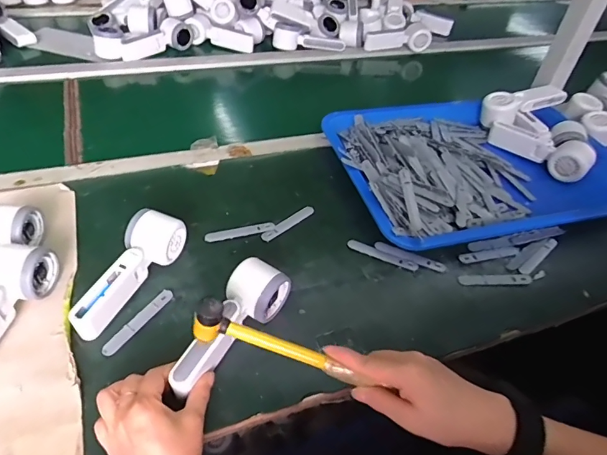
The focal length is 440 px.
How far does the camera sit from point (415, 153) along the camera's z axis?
2.212ft

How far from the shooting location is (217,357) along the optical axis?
1.491ft

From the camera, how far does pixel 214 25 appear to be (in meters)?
1.020

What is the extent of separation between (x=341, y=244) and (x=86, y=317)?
0.322m

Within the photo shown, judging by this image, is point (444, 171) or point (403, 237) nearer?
point (403, 237)

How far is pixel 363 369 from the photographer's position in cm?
39.2

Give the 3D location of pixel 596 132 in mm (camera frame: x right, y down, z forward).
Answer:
(546, -178, 834)

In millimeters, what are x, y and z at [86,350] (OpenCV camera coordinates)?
(-228, 130, 450)

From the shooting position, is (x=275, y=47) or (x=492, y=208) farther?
(x=275, y=47)

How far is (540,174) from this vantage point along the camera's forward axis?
30.50 inches

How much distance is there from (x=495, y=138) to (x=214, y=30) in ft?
2.207

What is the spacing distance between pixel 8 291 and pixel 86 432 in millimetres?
181

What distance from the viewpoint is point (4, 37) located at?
919mm

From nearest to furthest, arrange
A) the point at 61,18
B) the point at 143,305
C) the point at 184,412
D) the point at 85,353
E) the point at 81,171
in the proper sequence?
the point at 184,412, the point at 85,353, the point at 143,305, the point at 81,171, the point at 61,18

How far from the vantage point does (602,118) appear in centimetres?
84.4

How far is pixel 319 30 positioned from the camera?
1060 millimetres

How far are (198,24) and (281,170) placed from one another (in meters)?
0.531

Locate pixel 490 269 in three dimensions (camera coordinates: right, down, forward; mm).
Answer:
(253, 57, 603)

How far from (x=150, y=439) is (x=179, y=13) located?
3.137ft

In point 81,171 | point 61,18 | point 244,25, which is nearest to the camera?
point 81,171

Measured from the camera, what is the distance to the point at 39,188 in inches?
23.61

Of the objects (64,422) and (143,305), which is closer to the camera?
(64,422)

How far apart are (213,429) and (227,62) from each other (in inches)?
33.78
